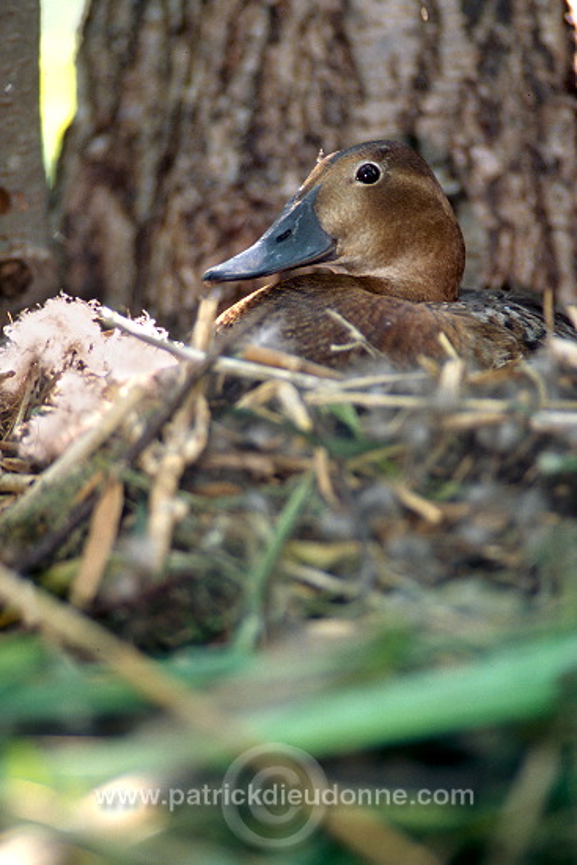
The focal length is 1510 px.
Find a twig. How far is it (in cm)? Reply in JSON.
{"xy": [180, 449], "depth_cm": 52.1}
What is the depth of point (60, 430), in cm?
55.6
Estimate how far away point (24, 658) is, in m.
0.460
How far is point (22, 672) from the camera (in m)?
0.456
